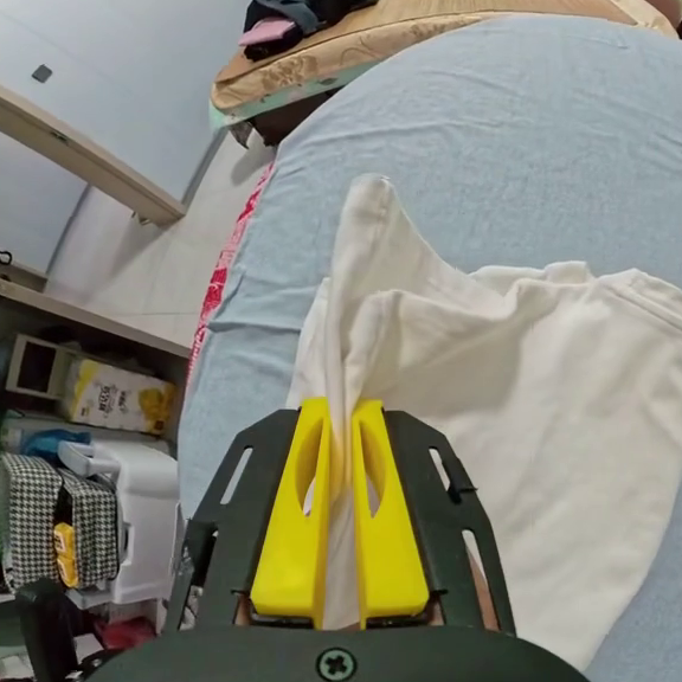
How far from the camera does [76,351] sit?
1546mm

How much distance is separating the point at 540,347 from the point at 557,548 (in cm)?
16.3

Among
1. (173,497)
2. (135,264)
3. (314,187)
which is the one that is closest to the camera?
(314,187)

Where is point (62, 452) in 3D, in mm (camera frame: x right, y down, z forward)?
(-1221, 409, 1079)

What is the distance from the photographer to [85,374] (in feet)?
4.703

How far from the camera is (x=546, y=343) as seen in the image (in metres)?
0.241

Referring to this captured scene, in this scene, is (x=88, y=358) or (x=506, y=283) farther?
(x=88, y=358)

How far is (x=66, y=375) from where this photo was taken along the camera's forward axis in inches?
58.91

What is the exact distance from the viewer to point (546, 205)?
302mm

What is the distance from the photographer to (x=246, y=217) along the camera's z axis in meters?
0.487

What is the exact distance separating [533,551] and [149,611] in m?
2.329

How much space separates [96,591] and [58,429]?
78.7 cm

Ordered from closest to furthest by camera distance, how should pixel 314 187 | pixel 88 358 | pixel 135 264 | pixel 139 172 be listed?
pixel 314 187 < pixel 88 358 < pixel 139 172 < pixel 135 264

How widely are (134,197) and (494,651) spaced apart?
10.000 feet

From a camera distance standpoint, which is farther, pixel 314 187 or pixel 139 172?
pixel 139 172

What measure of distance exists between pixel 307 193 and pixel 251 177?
208.4 cm

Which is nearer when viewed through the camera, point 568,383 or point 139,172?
point 568,383

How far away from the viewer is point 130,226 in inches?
118.45

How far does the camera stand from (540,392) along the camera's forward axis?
0.770 feet

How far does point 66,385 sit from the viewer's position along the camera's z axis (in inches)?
57.92

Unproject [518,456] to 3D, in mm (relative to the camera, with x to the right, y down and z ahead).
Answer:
(140, 84, 226)

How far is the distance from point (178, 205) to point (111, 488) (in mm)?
2221

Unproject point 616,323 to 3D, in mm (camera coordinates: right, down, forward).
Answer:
(224, -27, 219)
